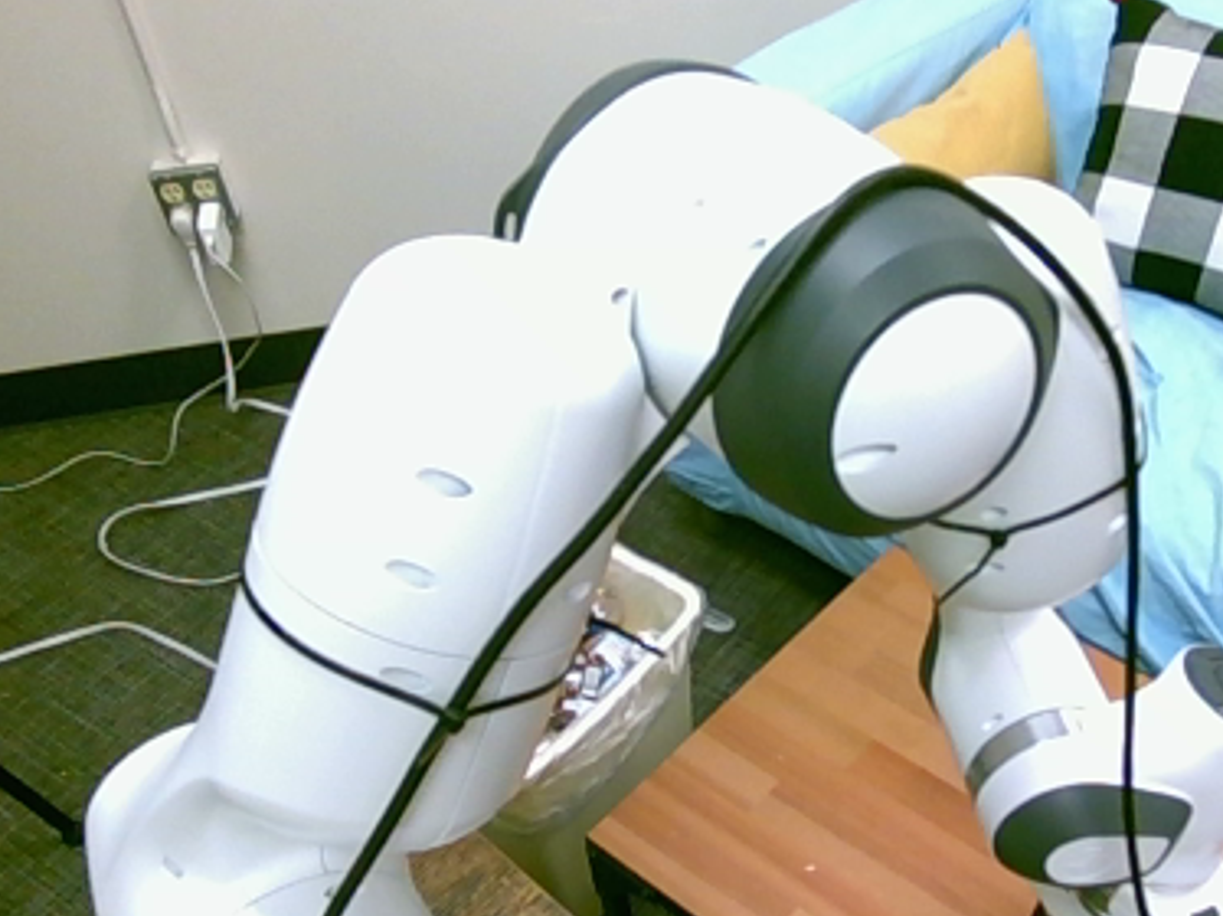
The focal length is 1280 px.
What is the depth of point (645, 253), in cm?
39.3
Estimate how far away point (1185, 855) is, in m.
0.74
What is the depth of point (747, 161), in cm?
37.9
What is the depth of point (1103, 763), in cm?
67.6
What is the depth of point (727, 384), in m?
0.36
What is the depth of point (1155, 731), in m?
0.68
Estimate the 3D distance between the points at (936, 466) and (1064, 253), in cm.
13.2
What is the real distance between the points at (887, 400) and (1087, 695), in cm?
41.5
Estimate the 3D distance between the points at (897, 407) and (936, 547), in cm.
19.4
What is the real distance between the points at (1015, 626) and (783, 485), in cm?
40.4
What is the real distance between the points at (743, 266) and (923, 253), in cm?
5.3
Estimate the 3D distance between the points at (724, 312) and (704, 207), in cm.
3.8
